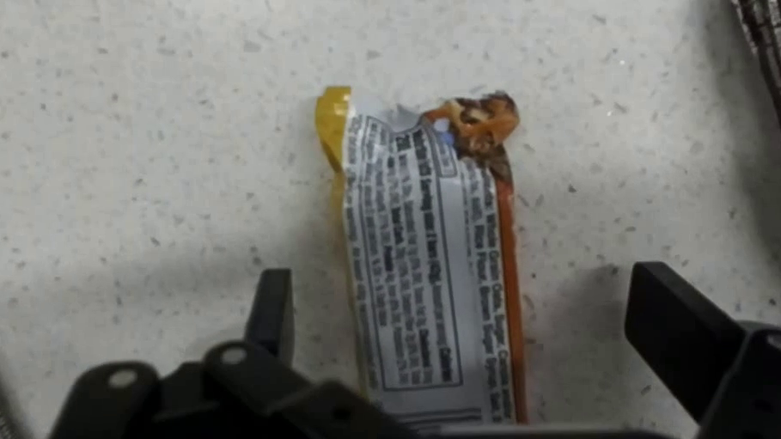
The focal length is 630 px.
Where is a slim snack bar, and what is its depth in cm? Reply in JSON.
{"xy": [423, 182], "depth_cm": 15.4}
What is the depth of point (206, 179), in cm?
17.3
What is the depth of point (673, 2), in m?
0.155
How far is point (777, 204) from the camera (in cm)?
16.1
